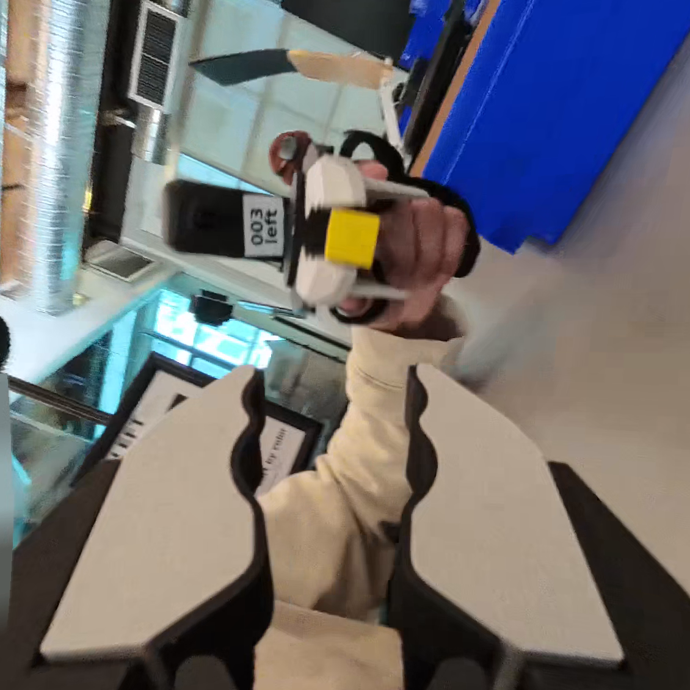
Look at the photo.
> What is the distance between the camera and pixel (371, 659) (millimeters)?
378
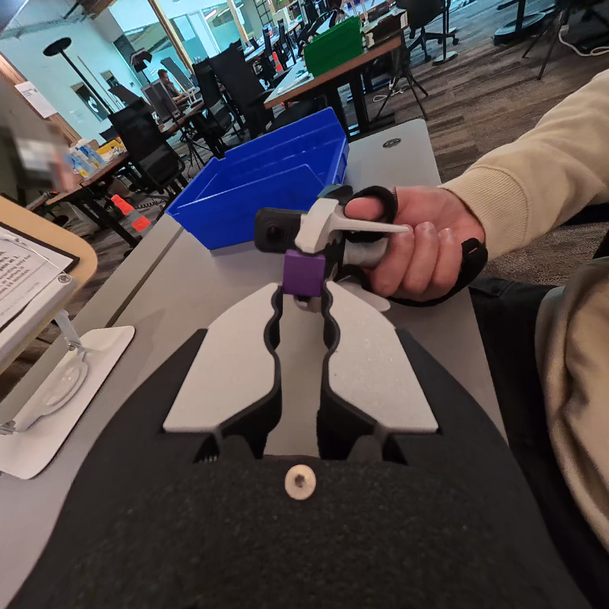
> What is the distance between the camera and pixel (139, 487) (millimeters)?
52
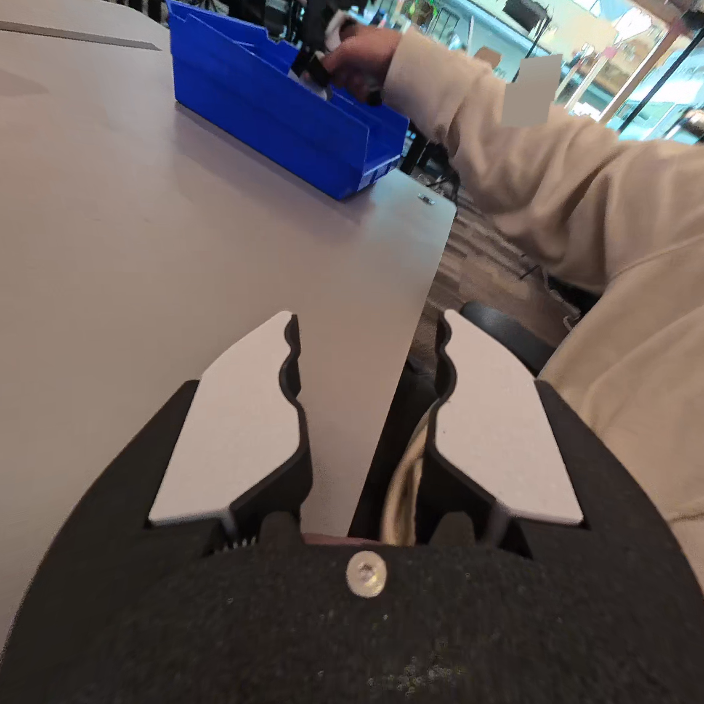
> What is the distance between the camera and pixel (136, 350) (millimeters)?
212
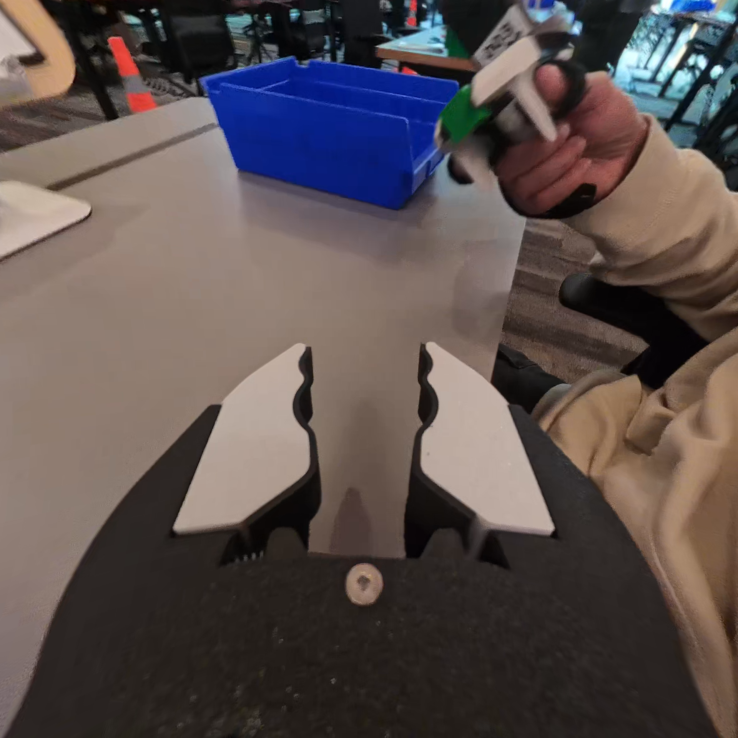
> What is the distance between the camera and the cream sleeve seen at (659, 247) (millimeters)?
285
